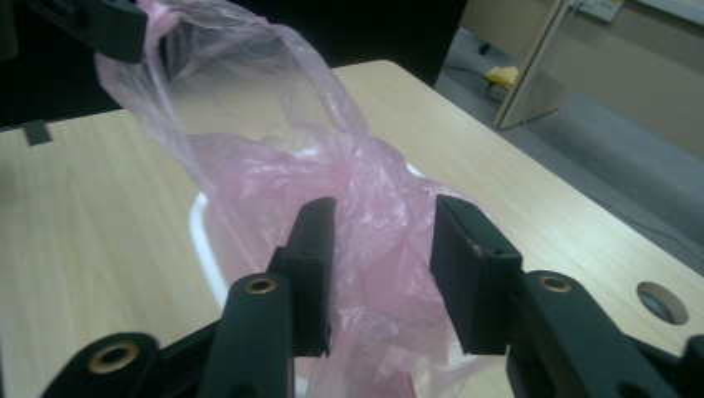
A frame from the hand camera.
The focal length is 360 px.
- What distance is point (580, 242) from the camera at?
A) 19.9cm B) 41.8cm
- B
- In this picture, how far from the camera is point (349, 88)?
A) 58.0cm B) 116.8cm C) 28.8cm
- A
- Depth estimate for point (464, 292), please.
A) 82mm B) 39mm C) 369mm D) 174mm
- A
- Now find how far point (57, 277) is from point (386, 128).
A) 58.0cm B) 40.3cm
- B
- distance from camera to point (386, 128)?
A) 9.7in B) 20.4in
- B
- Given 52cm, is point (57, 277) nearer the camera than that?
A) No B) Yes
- B
